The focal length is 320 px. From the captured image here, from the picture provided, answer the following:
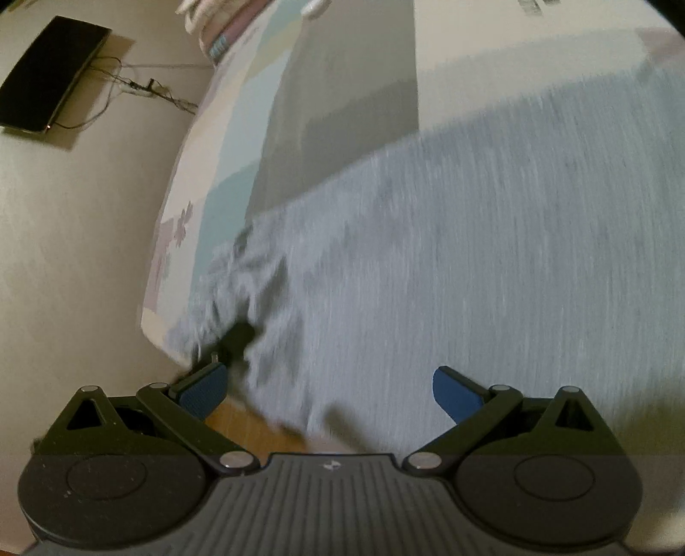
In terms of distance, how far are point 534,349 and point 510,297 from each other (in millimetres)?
27

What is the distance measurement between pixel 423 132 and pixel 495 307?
0.408 ft

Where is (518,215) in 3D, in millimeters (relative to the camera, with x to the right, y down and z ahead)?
(89, -38, 131)

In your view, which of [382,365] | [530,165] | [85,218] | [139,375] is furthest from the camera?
[139,375]

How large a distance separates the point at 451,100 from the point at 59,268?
1534mm

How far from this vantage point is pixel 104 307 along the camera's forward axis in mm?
1164

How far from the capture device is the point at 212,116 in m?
0.653

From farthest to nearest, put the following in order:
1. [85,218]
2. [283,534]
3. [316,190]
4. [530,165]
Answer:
[85,218], [316,190], [530,165], [283,534]

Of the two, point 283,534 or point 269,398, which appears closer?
point 283,534

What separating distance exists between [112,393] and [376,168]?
1540 mm

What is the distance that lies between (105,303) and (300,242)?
1356 mm

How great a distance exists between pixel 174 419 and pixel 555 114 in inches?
7.96

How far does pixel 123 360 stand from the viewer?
3.997 feet

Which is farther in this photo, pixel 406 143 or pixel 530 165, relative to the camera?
pixel 406 143

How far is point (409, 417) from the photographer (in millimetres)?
160

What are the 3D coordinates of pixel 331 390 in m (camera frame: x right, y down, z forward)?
(-0.001, 0.064, 0.207)

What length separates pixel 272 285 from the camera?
267mm

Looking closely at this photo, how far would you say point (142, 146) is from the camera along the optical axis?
122.3 cm

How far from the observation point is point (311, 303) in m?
0.233

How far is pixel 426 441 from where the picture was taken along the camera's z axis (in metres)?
0.150

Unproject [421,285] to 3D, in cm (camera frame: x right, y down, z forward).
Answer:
(4.8, -0.5, 16.9)

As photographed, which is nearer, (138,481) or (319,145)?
(138,481)

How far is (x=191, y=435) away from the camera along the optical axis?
6.3 centimetres
